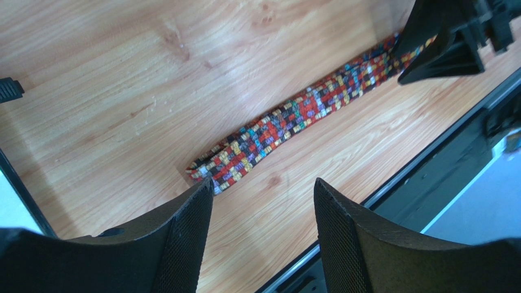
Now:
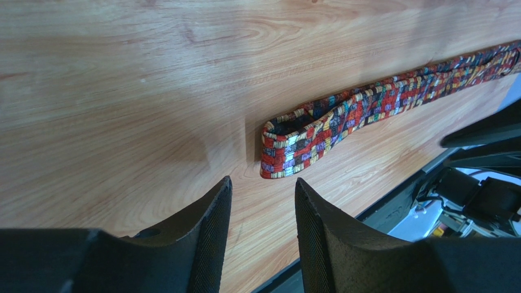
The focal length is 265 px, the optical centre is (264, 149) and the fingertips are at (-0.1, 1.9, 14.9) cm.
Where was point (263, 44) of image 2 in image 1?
[248, 55]
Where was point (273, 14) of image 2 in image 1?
[248, 37]
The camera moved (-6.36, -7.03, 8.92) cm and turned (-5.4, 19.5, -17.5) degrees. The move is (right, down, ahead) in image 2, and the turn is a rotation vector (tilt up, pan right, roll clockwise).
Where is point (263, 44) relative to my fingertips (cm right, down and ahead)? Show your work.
Same point in image 1: (248, 55)
Lens distortion: small
Corrected for the turn = (248, 55) rotated by (5.4, -19.5, 17.5) degrees = (188, 4)
Parallax in x = 188 - 263 = -75 px
Pixels from centre = 188 - 264 = -76 px
Depth = (focal length * move right - pixels from centre * move ahead) / parallax = (265 * (-6.36) - (-76) * 8.92) / (-75) = (-1685.4 - (-677.92)) / (-75) = -1007.48 / (-75) = 13.4 cm
Right of the camera = (x - centre x) * depth / focal length = (263 - 264) * 13.4 / 265 = -0.1 cm
Down from the camera = (y - centre y) * depth / focal length = (44 - 149) * 13.4 / 265 = -5.3 cm
Offset = (right, down, depth) - fingertips = (-0.1, -5.3, 13.4) - (-0.1, 1.9, 14.9) = (0.0, -7.2, -1.5) cm
Would the fingertips close on that exact spot? no
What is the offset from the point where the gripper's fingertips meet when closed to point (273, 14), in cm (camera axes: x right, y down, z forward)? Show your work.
Same point in image 1: (248, 37)
Lens distortion: small
Corrected for the turn = (248, 37) rotated by (5.4, -19.5, 17.5) degrees = (194, -16)
Parallax in x = 194 - 273 = -79 px
Pixels from centre = 194 - 264 = -70 px
Depth = (focal length * move right - pixels from centre * move ahead) / parallax = (265 * (-6.36) - (-70) * 8.92) / (-79) = (-1685.4 - (-624.4)) / (-79) = -1061 / (-79) = 13.4 cm
Right of the camera = (x - centre x) * depth / focal length = (273 - 264) * 13.4 / 265 = 0.5 cm
Down from the camera = (y - centre y) * depth / focal length = (14 - 149) * 13.4 / 265 = -6.8 cm
Offset = (right, down, depth) - fingertips = (0.5, -6.8, 13.4) - (-0.1, 1.9, 14.9) = (0.6, -8.7, -1.5) cm
Would the fingertips close on that exact spot? no
